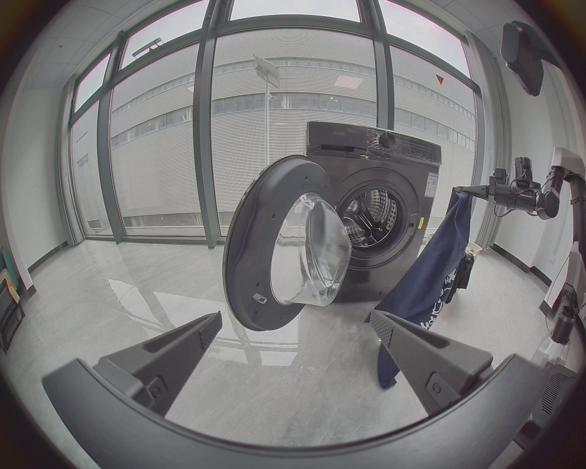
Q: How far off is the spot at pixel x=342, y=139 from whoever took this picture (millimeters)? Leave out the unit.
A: 488
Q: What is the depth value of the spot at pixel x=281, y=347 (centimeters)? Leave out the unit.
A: 57.3
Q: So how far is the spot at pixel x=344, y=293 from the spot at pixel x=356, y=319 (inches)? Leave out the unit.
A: 5.8
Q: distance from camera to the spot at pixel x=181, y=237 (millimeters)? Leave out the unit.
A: 1421
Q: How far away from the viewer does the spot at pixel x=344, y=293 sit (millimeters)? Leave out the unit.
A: 765
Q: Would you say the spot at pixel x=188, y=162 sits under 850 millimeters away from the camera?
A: no
